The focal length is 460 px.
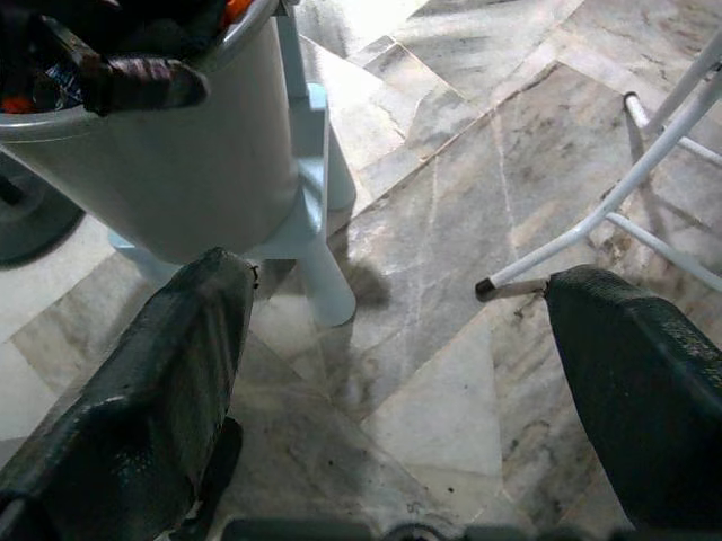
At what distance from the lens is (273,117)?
0.444m

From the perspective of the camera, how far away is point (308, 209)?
0.613 m

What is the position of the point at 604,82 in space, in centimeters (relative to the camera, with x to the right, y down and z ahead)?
(54.6, -41.5, 102.4)

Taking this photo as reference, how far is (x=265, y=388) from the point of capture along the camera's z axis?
0.788 metres

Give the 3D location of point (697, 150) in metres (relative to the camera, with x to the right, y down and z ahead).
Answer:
(0.581, -0.203, 0.789)

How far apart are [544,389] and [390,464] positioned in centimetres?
28.2

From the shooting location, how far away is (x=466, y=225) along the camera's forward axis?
89.1 cm

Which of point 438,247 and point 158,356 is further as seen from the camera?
point 438,247

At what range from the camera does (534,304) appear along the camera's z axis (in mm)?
821

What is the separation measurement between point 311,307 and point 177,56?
21.31 inches

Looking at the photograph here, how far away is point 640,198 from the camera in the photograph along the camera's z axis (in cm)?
89.8

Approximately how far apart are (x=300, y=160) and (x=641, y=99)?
81.6cm

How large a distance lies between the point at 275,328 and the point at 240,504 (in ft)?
0.935

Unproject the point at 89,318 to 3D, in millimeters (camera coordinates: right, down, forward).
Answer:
(-509, 95, 863)

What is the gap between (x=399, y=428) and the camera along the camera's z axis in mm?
750

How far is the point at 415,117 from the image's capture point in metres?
1.005

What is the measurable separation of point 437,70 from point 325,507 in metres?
0.929

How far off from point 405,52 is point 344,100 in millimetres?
204

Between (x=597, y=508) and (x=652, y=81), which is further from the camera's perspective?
(x=652, y=81)

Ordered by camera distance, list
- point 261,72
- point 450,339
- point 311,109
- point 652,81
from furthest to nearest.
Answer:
point 652,81 > point 450,339 > point 311,109 > point 261,72

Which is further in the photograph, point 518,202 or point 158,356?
point 518,202

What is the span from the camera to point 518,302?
824 millimetres

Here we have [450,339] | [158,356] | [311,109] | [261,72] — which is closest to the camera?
[158,356]
